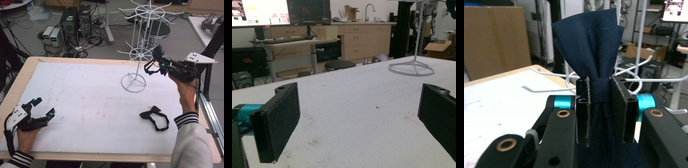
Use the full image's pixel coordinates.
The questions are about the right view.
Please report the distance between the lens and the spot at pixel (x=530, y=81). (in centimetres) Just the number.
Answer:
64.8
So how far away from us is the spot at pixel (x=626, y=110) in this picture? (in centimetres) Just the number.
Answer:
7.7
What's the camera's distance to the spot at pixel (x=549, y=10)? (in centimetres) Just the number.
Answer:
141.8
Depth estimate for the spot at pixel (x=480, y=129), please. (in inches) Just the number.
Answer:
16.1
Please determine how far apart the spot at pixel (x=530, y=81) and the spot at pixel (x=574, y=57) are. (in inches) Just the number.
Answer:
22.4
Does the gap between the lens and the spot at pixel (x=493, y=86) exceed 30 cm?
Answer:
yes
